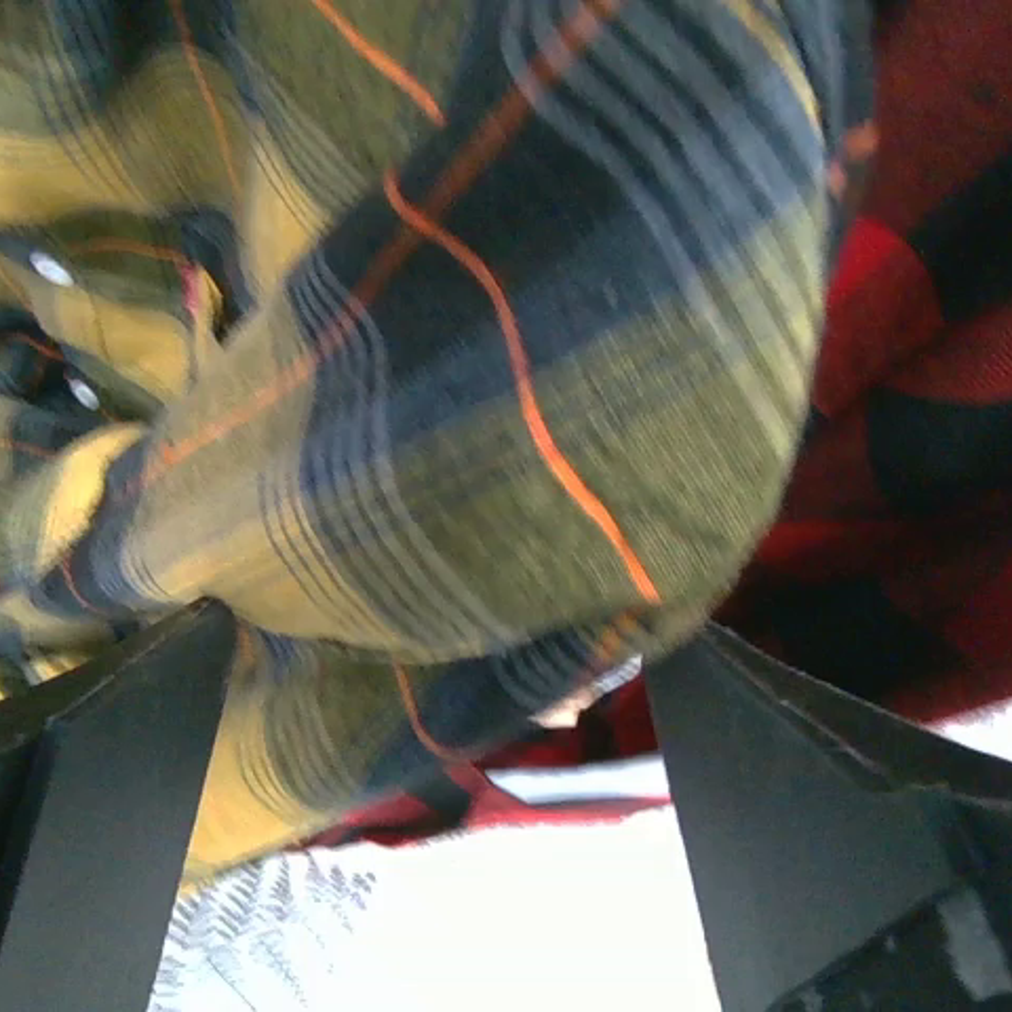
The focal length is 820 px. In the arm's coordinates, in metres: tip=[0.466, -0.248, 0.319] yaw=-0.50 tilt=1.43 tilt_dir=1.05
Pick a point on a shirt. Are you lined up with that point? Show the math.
Shirt: pixel (471, 380)
Where the gripper would land if lowered straight down: (436, 620)
Error right in the picture ≈ -0.004 m
Error up in the picture ≈ 0.005 m
Picture right, in the arm's axes = (cos(yaw), sin(yaw)) = (cos(-0.50), sin(-0.50)) = (0.878, -0.479)
Picture up, in the arm's axes = (-sin(yaw), cos(yaw)) = (0.479, 0.878)
Move = error right × picture right + error up × picture up = -0.004 × (0.878, -0.479) + 0.005 × (0.479, 0.878) = (-0.001, 0.006) m
New position = tip + move = (0.466, -0.248) + (-0.001, 0.006) = (0.465, -0.242) m
Length of the move = √((-0.001)² + 0.006²) = 0.006 m
Lined up (within 0.02 m)? 0.006 < 0.02, so yes
